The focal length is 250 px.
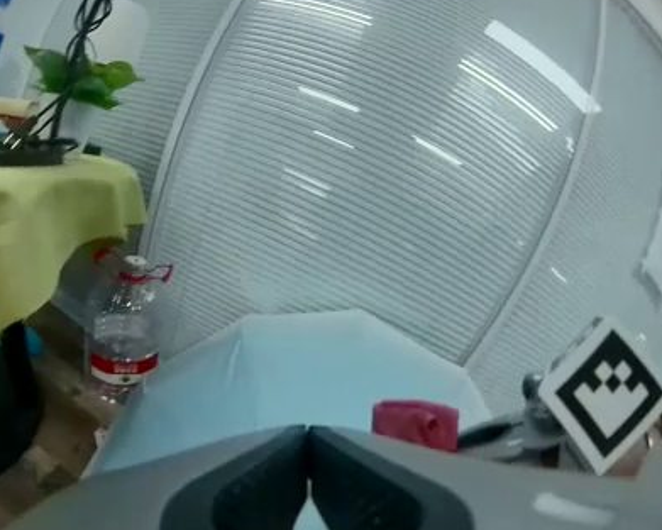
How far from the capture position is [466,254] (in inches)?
28.73

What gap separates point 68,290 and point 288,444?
1347 millimetres

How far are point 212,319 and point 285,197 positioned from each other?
47.1 cm

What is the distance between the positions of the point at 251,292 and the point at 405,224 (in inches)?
19.88

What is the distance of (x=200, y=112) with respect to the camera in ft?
2.237

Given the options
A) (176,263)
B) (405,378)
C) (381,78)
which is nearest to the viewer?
(405,378)

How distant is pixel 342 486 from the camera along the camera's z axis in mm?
71

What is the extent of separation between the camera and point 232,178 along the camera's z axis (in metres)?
0.718

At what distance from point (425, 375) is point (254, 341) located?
0.390 meters

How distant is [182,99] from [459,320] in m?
1.114

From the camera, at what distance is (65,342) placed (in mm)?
685

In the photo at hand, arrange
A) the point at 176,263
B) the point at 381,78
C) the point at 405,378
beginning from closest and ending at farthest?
1. the point at 405,378
2. the point at 381,78
3. the point at 176,263

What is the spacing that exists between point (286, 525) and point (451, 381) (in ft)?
2.057

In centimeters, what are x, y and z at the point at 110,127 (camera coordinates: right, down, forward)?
(-76.4, -52.8, 68.1)

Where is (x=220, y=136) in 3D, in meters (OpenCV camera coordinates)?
(-0.318, -0.396, 0.695)

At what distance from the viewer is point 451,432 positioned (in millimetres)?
181

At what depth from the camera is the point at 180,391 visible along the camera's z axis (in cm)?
38.4

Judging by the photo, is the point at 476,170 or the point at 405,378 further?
the point at 476,170

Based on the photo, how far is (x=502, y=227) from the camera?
2.331 feet

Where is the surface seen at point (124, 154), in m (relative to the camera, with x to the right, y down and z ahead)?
(-0.697, -0.410, 0.698)

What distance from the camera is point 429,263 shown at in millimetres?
739

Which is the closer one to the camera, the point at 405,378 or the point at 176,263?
the point at 405,378
